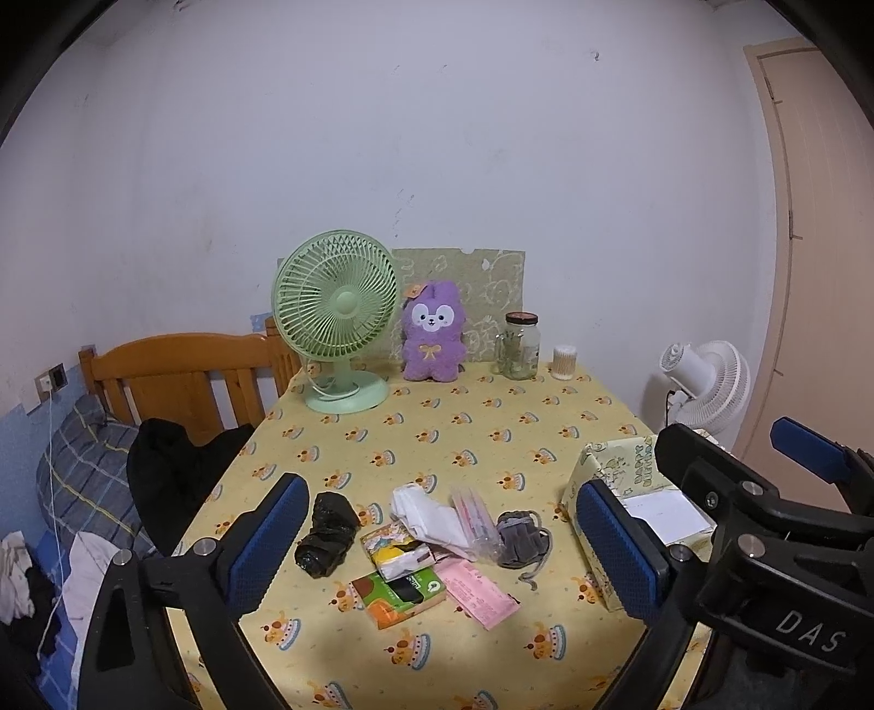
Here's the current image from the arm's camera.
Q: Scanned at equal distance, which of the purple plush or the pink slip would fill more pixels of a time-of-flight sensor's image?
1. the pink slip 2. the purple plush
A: 2.
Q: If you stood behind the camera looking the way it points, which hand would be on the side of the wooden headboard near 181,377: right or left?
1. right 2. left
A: 2.
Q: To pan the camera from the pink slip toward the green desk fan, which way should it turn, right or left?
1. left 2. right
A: 1.
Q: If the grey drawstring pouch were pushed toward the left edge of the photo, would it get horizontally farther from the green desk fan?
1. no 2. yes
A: 1.
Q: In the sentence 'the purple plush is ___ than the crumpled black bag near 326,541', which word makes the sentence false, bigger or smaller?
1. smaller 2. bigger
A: 1.
